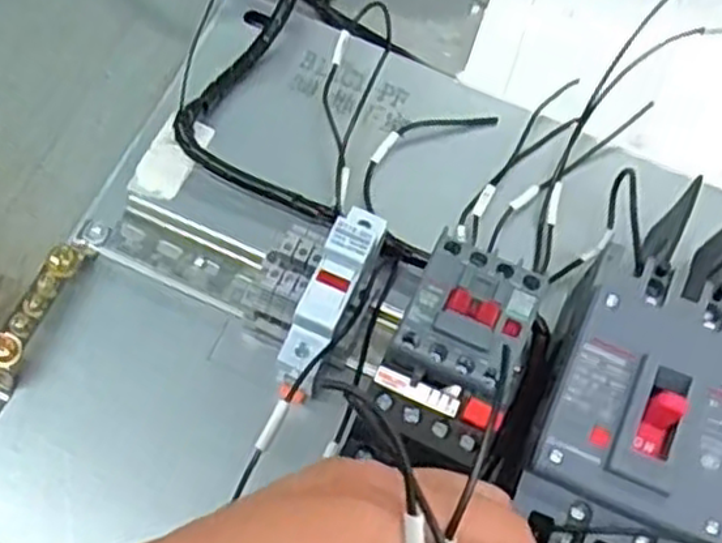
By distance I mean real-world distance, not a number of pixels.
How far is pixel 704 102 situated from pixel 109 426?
1.156 ft

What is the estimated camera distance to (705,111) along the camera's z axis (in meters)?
0.473

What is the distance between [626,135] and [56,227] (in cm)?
29.9

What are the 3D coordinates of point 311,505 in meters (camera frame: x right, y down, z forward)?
(-0.013, 0.060, 0.215)

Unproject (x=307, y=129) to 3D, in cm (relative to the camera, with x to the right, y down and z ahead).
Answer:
(-2.8, -7.4, 44.8)

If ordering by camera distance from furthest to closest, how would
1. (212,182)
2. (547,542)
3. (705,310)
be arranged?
(212,182)
(705,310)
(547,542)

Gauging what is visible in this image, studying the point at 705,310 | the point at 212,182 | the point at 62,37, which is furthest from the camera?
the point at 62,37

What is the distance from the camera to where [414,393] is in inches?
11.15

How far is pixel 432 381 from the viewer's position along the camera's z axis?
0.940ft

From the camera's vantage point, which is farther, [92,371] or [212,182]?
[212,182]

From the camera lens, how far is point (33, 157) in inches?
17.01

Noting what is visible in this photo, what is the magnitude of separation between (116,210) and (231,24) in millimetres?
125

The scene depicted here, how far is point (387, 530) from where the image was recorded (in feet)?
0.683

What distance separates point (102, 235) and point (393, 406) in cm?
19.0

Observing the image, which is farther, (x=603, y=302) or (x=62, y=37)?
(x=62, y=37)

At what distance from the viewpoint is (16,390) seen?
370 mm

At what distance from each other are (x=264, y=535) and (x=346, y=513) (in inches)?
0.87

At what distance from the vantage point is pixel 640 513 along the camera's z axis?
12.19 inches

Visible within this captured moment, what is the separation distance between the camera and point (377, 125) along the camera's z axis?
43.8 centimetres

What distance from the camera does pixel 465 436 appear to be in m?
0.281

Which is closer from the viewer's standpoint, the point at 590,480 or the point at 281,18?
the point at 590,480

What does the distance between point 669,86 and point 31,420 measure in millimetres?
368

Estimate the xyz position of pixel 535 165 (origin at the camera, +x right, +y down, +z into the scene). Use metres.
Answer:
(0.088, -0.053, 0.437)
